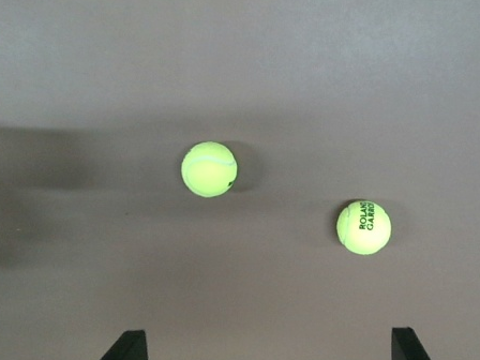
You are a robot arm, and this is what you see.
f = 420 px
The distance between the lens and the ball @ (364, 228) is 508 millimeters.
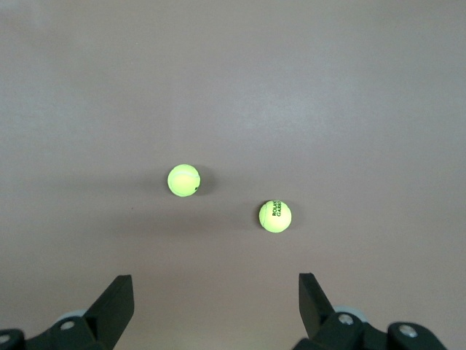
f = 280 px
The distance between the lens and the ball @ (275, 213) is 581 millimeters.
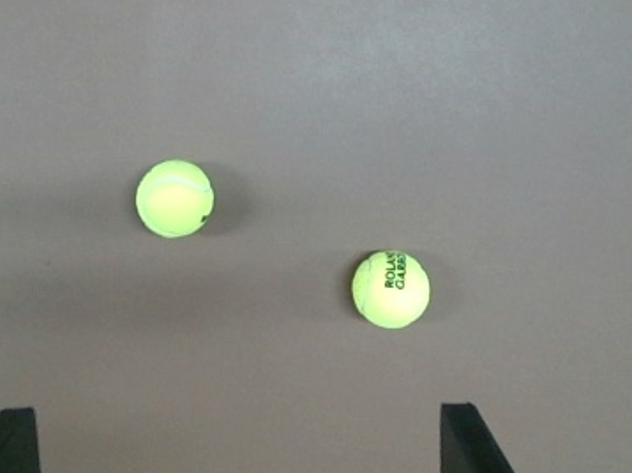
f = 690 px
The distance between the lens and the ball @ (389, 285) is 589 millimeters.
